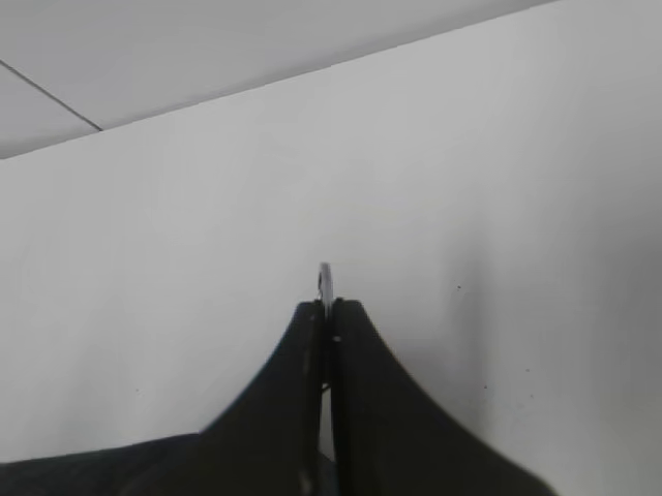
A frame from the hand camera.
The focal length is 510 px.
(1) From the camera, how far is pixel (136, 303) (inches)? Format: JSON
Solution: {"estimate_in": 14.1}
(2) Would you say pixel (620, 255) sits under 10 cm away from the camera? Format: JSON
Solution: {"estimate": false}
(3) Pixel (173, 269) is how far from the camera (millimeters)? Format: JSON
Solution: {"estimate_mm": 353}
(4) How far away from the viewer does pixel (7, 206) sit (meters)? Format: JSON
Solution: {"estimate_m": 0.507}
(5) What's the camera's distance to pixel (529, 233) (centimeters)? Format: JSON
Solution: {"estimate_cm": 23.8}
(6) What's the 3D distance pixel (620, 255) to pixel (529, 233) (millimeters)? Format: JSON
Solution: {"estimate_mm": 38}
